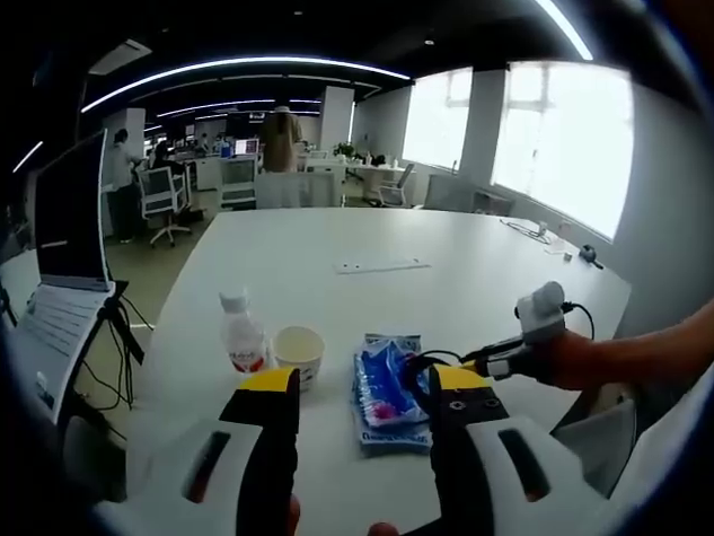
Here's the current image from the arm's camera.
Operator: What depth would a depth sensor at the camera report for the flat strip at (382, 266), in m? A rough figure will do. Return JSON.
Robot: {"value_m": 0.7}
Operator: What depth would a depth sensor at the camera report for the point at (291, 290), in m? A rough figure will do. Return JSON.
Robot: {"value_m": 0.5}
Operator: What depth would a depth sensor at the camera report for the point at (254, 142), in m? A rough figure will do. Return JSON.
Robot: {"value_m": 2.9}
